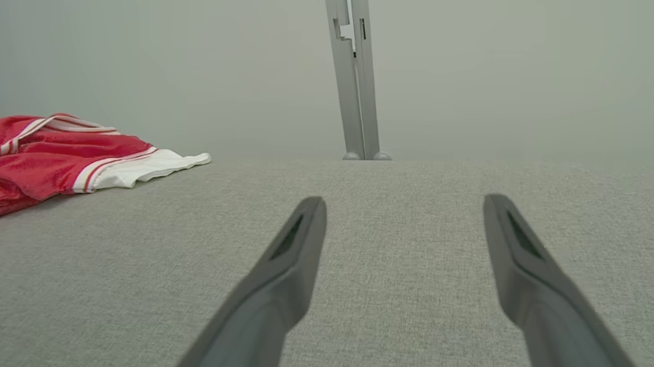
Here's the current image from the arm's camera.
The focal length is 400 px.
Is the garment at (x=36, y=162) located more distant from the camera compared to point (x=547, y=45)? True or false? false
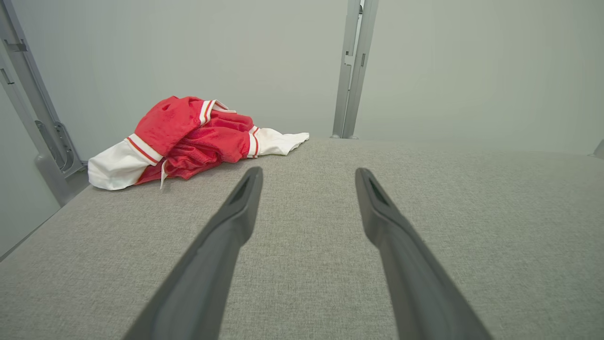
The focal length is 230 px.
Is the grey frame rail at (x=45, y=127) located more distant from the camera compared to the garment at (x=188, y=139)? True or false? true
